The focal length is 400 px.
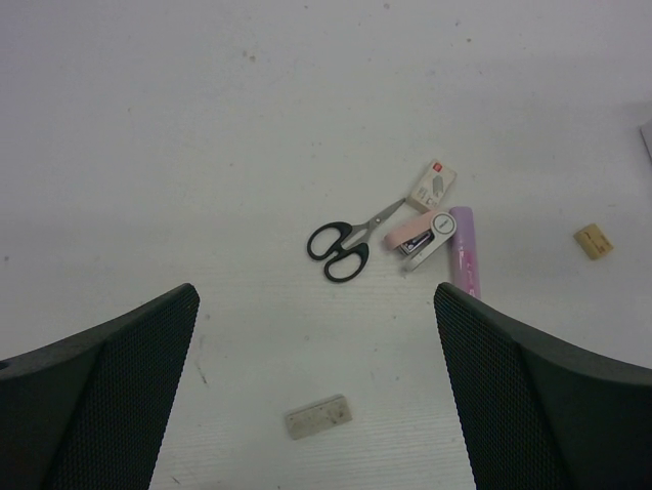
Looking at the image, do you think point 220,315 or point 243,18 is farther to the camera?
point 243,18

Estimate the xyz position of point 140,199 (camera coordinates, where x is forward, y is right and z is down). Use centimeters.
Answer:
(39.2, -18.1, -4.5)

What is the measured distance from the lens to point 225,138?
1.368ft

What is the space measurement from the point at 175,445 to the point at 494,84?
501mm

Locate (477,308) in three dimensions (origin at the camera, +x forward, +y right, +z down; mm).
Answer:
(113, 43, 18)

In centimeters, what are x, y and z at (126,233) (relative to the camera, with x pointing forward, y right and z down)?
(38.1, -19.0, -1.1)

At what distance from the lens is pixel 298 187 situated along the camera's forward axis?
0.409 meters

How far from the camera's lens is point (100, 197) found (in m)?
0.389

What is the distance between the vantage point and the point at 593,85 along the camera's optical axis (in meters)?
0.476

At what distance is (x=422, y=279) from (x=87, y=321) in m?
0.312

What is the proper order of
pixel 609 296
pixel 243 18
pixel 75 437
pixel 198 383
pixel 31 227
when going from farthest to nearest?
pixel 243 18 → pixel 609 296 → pixel 31 227 → pixel 198 383 → pixel 75 437

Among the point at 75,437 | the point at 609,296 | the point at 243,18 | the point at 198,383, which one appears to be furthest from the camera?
the point at 243,18

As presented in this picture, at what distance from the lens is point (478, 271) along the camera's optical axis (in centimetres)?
39.0

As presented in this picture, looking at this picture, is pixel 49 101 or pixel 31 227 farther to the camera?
pixel 49 101

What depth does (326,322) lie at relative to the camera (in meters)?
0.373

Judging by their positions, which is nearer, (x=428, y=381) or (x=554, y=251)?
(x=428, y=381)

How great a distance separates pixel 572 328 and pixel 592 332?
0.021 m

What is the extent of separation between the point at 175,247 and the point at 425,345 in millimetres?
255

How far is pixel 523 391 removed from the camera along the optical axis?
0.084 m

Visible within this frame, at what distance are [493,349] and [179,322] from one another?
94 mm

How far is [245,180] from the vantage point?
1.332 ft

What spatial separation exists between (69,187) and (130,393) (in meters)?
0.367

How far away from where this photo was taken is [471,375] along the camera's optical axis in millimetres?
110
